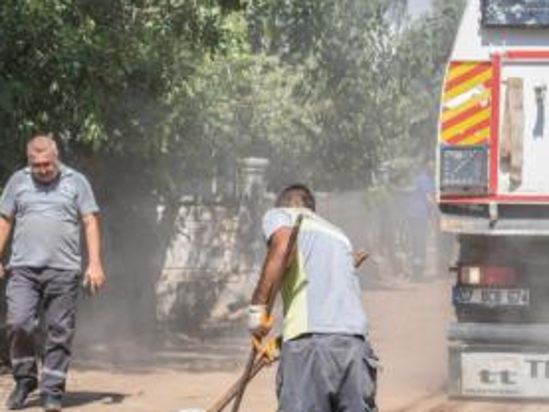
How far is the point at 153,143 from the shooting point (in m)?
16.9

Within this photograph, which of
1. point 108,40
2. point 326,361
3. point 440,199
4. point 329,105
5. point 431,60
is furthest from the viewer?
point 431,60

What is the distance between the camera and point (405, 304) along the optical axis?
2372 centimetres

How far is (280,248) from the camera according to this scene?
25.0ft

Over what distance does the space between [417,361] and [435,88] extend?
549 inches

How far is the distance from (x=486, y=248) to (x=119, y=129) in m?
5.00

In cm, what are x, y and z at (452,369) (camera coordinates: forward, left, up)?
(1240, -123, -113)

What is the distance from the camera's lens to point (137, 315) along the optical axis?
1864 centimetres

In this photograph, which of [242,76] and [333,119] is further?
[333,119]

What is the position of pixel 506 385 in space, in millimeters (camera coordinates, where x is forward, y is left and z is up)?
(12279, -1590, -1231)

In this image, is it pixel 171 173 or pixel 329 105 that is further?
pixel 329 105

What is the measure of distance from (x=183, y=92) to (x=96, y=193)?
1792 millimetres

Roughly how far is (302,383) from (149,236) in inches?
451

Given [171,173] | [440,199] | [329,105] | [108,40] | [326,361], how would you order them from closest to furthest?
[326,361], [440,199], [108,40], [171,173], [329,105]

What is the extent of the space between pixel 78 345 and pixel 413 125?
40.6ft

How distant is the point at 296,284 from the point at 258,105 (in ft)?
43.9

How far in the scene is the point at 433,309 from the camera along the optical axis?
894 inches

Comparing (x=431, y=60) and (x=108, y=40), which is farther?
(x=431, y=60)

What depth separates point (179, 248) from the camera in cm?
1936

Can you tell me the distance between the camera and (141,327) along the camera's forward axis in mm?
18605

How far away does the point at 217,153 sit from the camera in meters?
19.3

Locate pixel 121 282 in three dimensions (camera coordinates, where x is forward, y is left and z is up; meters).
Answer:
(18.52, 1.56, -0.78)

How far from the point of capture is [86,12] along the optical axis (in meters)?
14.4
